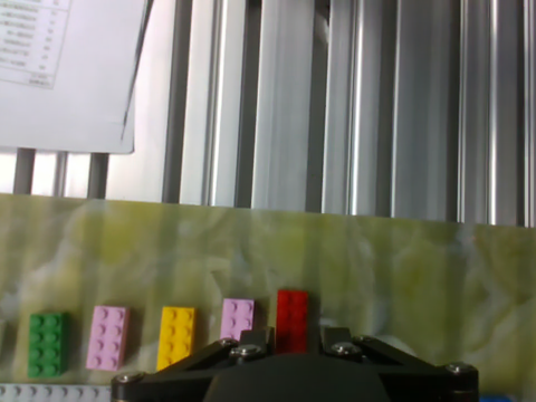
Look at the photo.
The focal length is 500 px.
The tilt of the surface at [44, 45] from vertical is 88 degrees.
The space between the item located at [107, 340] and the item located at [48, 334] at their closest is 0.012 m.
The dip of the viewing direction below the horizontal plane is 83 degrees.
